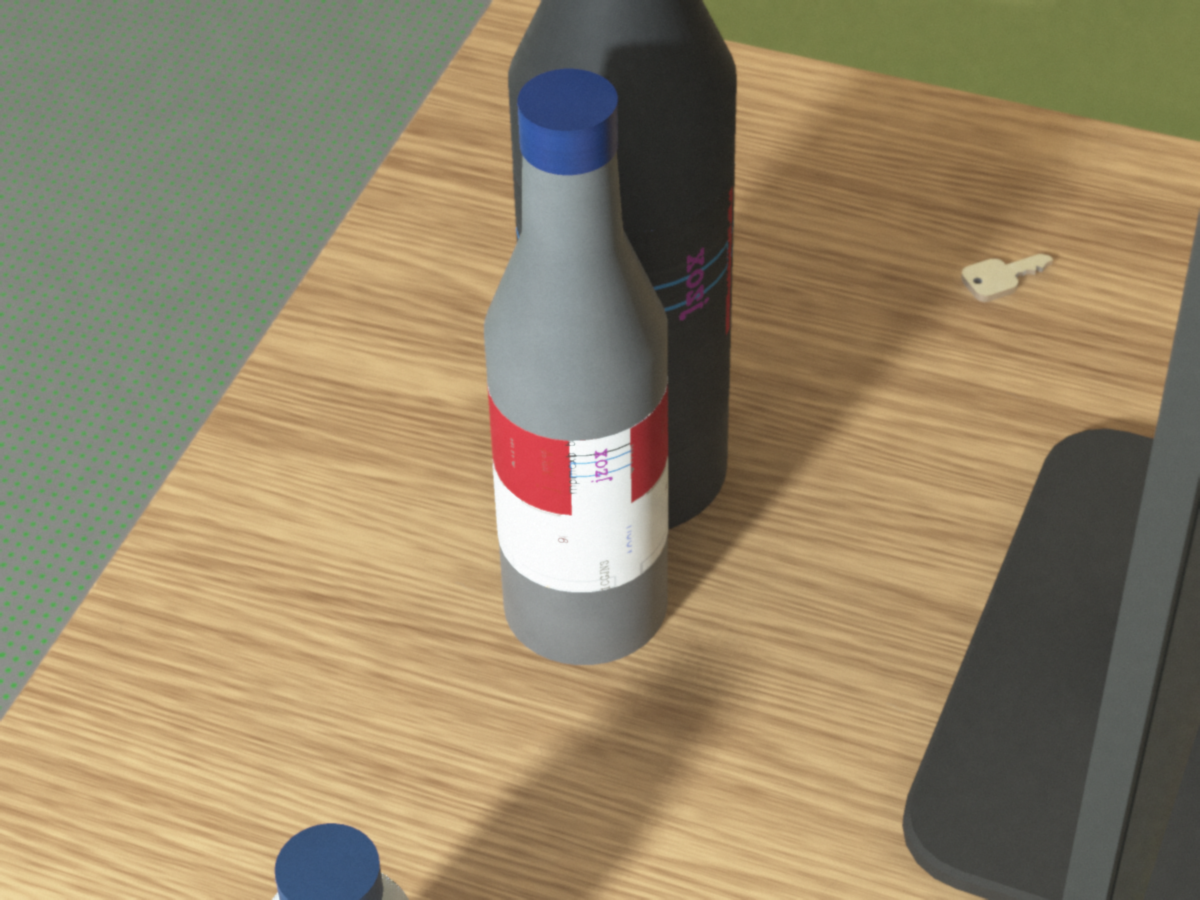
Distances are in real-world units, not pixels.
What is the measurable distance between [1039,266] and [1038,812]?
0.921 feet

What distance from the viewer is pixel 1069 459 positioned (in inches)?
37.60

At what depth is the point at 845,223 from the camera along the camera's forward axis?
3.499ft

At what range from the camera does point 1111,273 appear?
1042 mm

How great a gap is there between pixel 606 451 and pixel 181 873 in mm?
201

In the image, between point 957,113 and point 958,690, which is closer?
point 958,690

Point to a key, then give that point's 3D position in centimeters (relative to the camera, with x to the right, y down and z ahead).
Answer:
(1000, 276), at (16.4, -7.1, 103.6)

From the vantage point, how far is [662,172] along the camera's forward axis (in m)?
0.822

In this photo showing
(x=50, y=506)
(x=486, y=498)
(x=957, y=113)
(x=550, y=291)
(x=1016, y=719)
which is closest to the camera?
(x=550, y=291)

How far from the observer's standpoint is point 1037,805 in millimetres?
845

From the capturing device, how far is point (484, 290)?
1042mm

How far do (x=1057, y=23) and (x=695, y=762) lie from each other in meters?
0.600

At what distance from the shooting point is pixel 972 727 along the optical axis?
0.868m

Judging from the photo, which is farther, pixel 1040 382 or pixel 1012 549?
pixel 1040 382

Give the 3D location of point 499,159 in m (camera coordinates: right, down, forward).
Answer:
(-0.044, -0.126, 1.100)

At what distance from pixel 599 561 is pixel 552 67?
0.557 feet

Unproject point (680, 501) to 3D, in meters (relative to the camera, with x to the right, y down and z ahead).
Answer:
(0.030, 0.019, 0.940)

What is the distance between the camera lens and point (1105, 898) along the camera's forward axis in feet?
1.589
